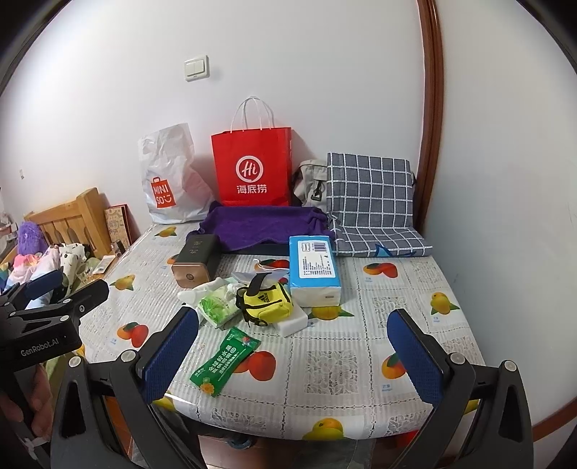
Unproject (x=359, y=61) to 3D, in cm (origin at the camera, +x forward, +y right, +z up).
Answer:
(51.1, 21.2, 59.4)

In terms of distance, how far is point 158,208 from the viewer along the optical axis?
0.633 metres

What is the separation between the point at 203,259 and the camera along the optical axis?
42.4cm

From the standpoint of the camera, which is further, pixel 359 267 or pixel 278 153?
pixel 278 153

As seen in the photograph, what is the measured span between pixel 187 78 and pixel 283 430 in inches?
37.36

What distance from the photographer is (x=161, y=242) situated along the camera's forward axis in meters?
0.589

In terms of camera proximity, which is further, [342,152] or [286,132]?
[342,152]

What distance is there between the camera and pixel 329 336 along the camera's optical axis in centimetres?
34.4

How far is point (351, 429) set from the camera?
0.702 feet

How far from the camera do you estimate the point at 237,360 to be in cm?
30.4

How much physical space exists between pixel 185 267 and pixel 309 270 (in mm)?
249

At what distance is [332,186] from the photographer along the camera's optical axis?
22.93 inches

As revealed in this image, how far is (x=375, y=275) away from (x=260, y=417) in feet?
1.185

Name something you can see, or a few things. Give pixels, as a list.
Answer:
- yellow pouch [265,302]

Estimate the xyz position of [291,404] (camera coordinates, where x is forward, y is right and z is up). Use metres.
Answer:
(0.247, -0.002, -0.217)

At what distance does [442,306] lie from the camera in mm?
372

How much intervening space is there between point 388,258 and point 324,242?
0.591 feet

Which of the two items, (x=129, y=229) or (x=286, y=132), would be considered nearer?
(x=286, y=132)
